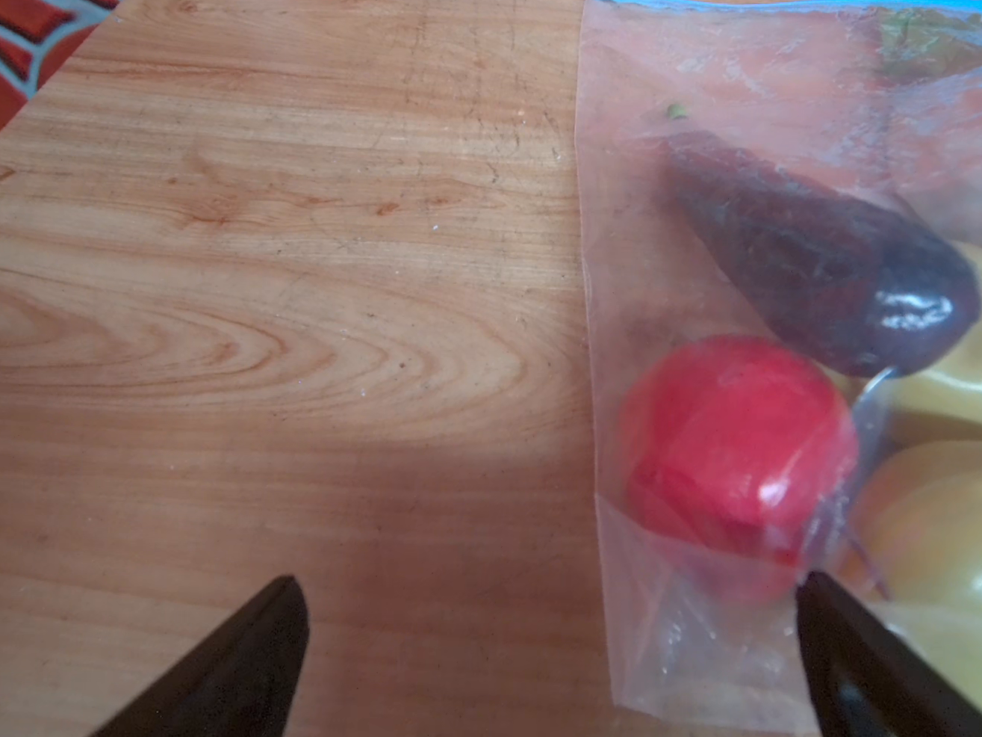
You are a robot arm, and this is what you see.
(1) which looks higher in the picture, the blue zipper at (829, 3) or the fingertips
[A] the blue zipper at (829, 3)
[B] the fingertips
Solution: [A] the blue zipper at (829, 3)
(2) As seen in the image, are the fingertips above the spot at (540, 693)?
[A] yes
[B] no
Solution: [A] yes
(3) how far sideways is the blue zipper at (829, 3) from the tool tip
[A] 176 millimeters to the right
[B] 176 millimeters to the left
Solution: [A] 176 millimeters to the right
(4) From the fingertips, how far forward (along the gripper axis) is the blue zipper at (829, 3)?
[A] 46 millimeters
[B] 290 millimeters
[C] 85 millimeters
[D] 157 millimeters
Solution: [B] 290 millimeters
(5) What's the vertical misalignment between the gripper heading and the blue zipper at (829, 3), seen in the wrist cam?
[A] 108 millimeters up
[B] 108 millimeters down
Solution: [A] 108 millimeters up
